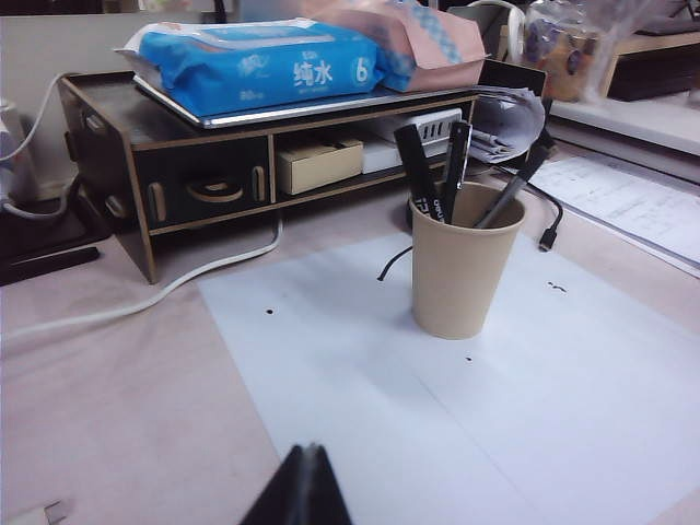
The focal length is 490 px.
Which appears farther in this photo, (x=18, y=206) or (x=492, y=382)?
(x=18, y=206)

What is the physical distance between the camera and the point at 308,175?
44.2 cm

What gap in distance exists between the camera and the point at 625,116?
67.3 cm

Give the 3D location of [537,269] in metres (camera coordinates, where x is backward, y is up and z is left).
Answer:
(-0.437, -0.005, -0.157)

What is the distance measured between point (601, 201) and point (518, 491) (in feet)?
1.358

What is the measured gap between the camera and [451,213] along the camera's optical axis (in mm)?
352

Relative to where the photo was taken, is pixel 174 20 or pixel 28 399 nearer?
pixel 28 399

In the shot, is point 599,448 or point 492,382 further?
point 492,382

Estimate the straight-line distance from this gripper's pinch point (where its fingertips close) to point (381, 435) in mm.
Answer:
192

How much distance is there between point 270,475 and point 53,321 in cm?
20.2

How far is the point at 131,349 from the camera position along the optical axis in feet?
1.069

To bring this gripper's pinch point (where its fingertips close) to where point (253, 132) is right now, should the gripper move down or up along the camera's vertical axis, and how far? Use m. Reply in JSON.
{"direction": "up", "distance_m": 0.138}

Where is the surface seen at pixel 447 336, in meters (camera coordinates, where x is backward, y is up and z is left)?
(-0.352, -0.051, -0.063)

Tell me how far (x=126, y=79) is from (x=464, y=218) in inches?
13.54

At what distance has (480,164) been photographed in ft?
2.140

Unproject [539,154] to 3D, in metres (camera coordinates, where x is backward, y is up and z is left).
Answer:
(-0.315, 0.069, -0.114)

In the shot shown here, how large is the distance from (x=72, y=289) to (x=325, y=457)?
0.245 m

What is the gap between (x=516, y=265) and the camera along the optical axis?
1.445ft

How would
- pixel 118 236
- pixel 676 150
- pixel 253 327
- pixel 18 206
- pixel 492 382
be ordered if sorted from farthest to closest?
pixel 676 150, pixel 18 206, pixel 118 236, pixel 253 327, pixel 492 382

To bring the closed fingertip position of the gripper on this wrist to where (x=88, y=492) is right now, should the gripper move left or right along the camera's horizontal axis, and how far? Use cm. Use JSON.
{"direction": "left", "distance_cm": 12.1}

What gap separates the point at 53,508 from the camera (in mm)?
232

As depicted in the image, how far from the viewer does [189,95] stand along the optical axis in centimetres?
35.9

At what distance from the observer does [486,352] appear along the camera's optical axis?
1.118 feet

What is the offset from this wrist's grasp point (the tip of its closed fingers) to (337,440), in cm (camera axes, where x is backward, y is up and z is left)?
(-17.8, -5.9, 0.3)

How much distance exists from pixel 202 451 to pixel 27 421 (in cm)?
10.1

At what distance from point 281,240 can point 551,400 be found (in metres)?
0.265

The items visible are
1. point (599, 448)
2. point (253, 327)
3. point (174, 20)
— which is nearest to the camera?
point (599, 448)
